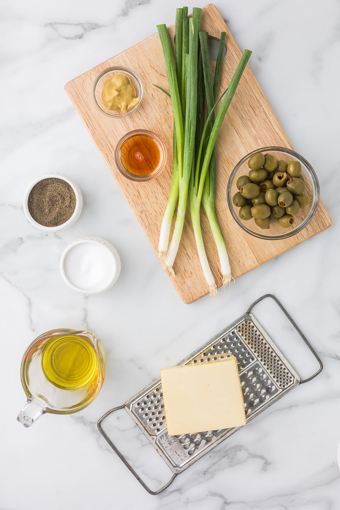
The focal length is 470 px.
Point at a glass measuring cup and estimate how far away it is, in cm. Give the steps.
Pixel: (60, 374)
Edge pixels: (22, 424), (92, 333)
Size in pixels = sqrt((92 - 22)^2 + (424 - 333)^2) = 115 px
True size ≈ 13.7 cm
Depth = focal length * true size / size in pixels = 470 * 13.7 / 115 = 56.0 cm
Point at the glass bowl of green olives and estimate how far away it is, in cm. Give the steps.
Pixel: (272, 193)
Edge pixels: (255, 237), (290, 149)
Size in pixels = sqrt((290 - 255)^2 + (237 - 149)^2) = 95 px
True size ≈ 10.4 cm
Depth = focal length * true size / size in pixels = 470 * 10.4 / 95 = 51.5 cm
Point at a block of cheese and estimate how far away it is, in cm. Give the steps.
Pixel: (202, 397)
Edge pixels: (165, 404), (241, 389)
Size in pixels = sqrt((241 - 165)^2 + (404 - 389)^2) = 77 px
True size ≈ 9.0 cm
Depth = focal length * true size / size in pixels = 470 * 9.0 / 77 = 54.9 cm
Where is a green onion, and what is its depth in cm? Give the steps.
Pixel: (193, 137)
Edge pixels: (193, 9), (212, 295)
Size in pixels = sqrt((212 - 193)^2 + (295 - 9)^2) = 287 px
True size ≈ 33.1 cm
Depth = focal length * true size / size in pixels = 470 * 33.1 / 287 = 54.2 cm
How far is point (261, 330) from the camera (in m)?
0.590
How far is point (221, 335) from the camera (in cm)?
58.8
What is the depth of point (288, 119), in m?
0.594
